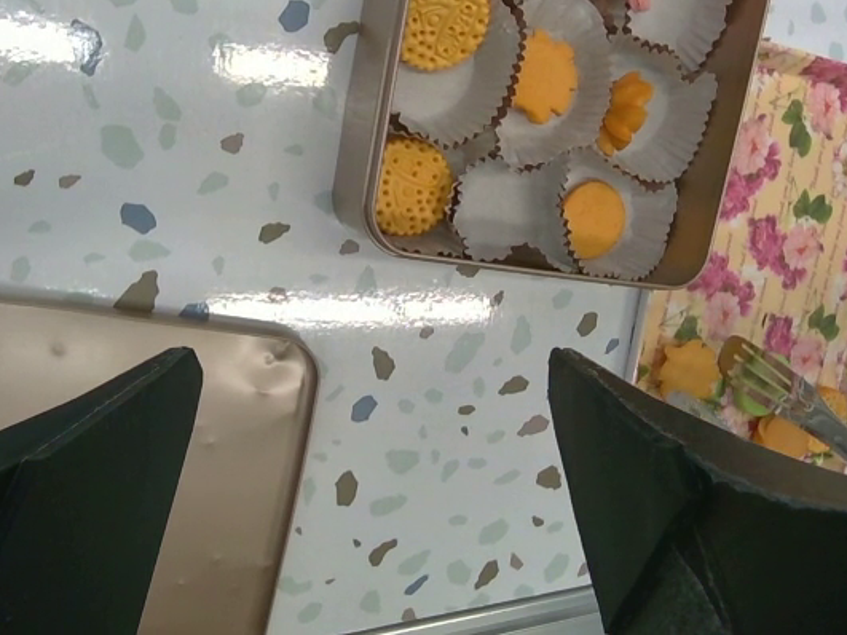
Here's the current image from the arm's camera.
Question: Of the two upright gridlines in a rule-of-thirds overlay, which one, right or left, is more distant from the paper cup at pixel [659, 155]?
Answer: left

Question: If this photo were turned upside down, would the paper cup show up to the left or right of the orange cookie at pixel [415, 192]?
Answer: left

